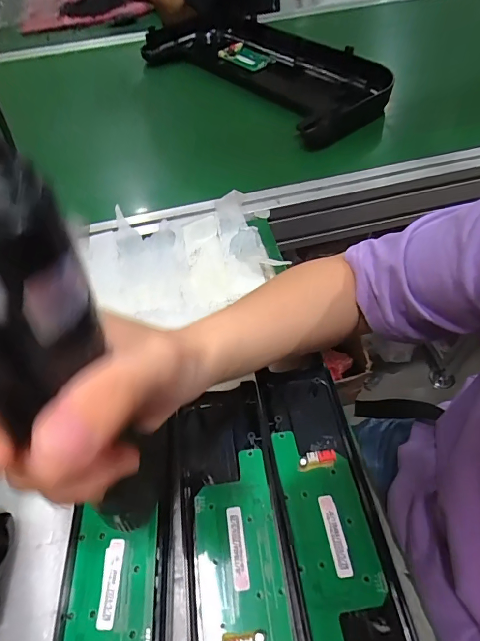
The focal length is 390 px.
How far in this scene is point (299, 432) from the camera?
0.311 m

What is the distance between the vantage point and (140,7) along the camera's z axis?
3.183 ft

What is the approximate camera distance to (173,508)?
0.947 ft

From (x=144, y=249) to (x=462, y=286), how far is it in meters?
0.332

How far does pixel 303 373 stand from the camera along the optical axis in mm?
342

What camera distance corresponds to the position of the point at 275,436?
0.996ft

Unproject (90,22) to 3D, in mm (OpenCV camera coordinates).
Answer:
(-347, -692, 897)

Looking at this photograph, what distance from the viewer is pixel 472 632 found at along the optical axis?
0.311m

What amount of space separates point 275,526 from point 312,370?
0.129m

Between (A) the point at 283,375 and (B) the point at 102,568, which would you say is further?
(A) the point at 283,375

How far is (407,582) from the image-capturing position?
0.856ft

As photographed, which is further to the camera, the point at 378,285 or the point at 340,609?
the point at 378,285

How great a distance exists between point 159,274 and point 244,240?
0.108 meters

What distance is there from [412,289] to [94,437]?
0.250 metres

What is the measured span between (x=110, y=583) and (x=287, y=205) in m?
0.428

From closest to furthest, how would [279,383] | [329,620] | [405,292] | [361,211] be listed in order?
[329,620], [405,292], [279,383], [361,211]

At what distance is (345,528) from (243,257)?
0.283 m

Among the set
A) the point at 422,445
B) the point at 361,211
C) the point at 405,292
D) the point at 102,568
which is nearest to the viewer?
the point at 102,568

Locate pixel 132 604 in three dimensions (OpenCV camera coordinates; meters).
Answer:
(-0.069, 0.182, 0.248)

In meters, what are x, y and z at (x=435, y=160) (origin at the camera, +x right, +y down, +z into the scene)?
(0.261, -0.214, 0.516)

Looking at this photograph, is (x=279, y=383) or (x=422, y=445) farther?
(x=422, y=445)

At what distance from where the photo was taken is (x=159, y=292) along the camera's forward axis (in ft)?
1.344

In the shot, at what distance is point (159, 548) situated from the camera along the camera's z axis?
0.272 m
